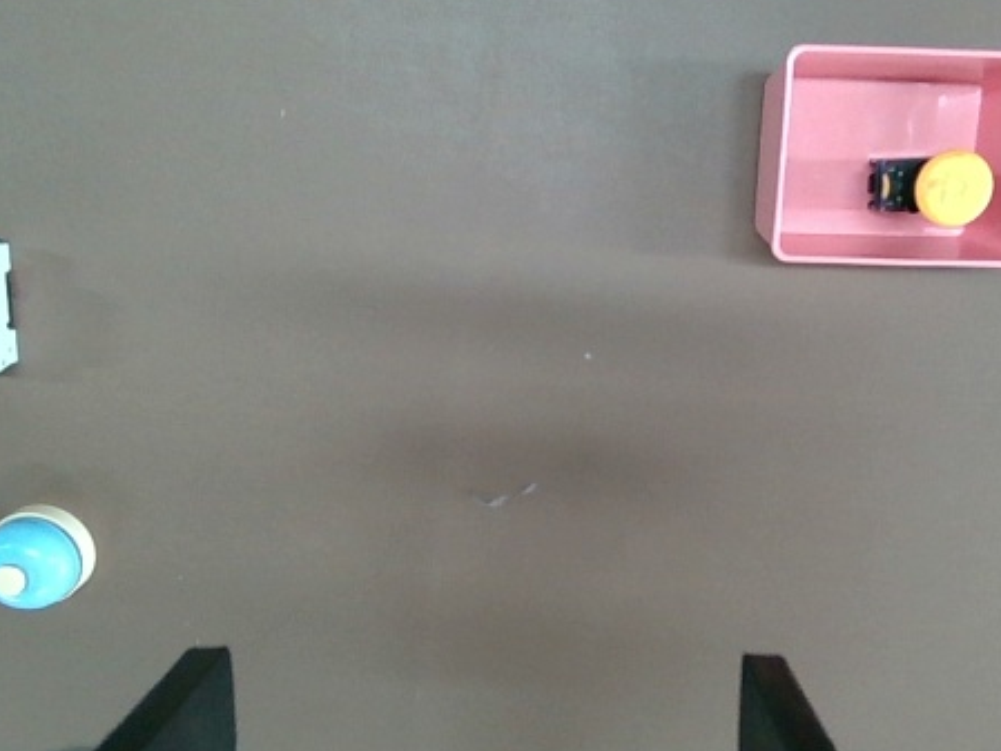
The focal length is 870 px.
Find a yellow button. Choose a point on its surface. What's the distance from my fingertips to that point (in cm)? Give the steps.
Where the fingertips would meet: pixel (495, 676), depth ≈ 16.4 cm
Yellow button: pixel (950, 190), depth ≈ 43.2 cm
Ahead = object depth - fingertip depth = 43.2 - 16.4 = 26.8 cm
Right of the fingertips ≈ 21.2 cm
Down from the fingertips ≈ -14.6 cm
Total distance = √(ahead² + right² + down²) = √(26.8² + 21.2² + (-14.6)²) = 37.2 cm
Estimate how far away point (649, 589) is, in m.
0.568
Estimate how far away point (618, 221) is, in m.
0.514
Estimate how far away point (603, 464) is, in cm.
54.8
